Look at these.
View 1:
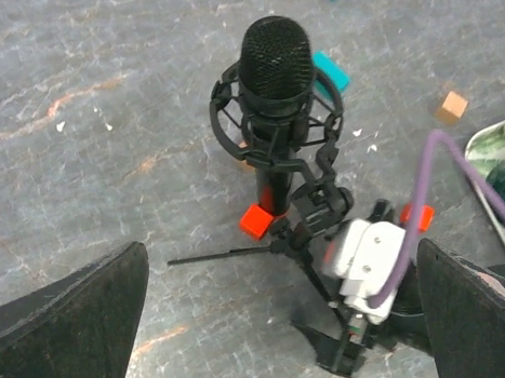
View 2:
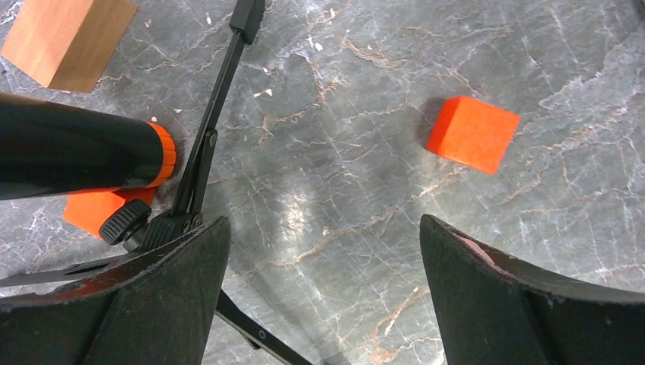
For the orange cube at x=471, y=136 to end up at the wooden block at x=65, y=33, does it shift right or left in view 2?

left

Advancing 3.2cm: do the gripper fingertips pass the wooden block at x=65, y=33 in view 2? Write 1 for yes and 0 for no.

0

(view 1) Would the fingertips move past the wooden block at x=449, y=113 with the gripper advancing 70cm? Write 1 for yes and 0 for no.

1

